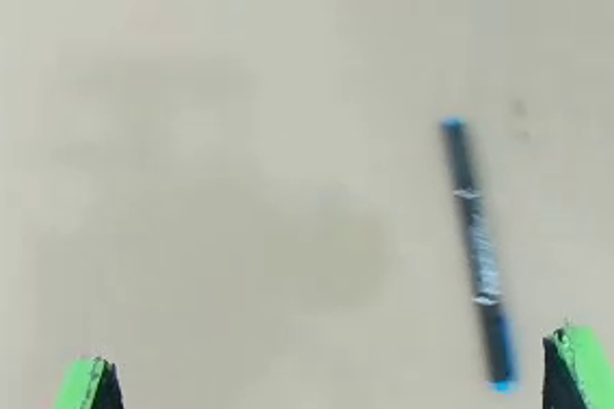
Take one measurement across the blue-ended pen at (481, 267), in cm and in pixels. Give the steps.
True size ≈ 13.2 cm
Opposite edges: (452, 117), (506, 389)
Size in the image = √((506 - 452)² + (389 - 117)²) = 277 px
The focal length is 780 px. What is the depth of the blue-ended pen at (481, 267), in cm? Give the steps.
Depth = focal length × true size / size in the image = 780 × 13.2 / 277 = 37.2 cm
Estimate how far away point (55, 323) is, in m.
0.372
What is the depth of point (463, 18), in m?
0.366
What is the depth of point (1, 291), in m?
0.375
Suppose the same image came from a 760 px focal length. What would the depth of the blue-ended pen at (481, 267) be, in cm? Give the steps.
Depth = focal length × true size / size in the image = 760 × 13.2 / 277 = 36.2 cm
